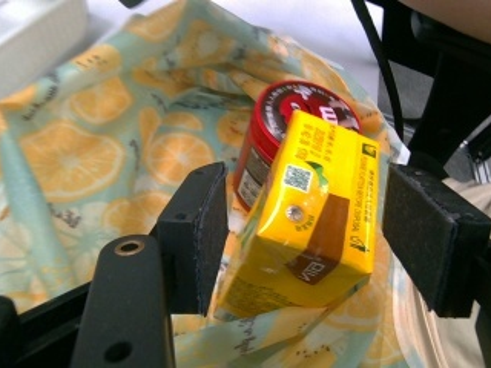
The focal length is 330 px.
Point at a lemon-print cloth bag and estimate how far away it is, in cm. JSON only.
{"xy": [134, 115], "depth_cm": 20.7}
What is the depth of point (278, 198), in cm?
11.2
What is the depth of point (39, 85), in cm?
14.6
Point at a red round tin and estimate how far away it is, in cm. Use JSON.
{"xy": [292, 95], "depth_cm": 19.5}
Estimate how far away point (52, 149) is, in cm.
16.8
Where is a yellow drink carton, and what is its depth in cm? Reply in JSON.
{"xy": [301, 262], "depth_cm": 10.9}
